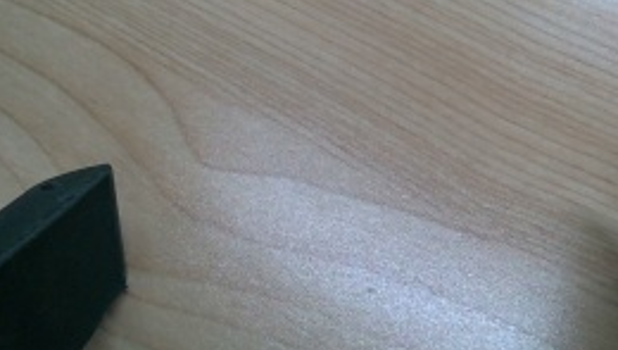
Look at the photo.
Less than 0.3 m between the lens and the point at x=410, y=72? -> yes
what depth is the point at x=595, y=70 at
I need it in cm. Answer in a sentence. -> The point at x=595, y=70 sits 11.4 cm from the camera.
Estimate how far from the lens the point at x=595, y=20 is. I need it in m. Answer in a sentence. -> The depth of the point at x=595, y=20 is 0.120 m.
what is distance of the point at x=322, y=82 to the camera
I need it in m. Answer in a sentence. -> The distance between the lens and the point at x=322, y=82 is 0.115 m.
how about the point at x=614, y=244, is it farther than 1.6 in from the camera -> yes
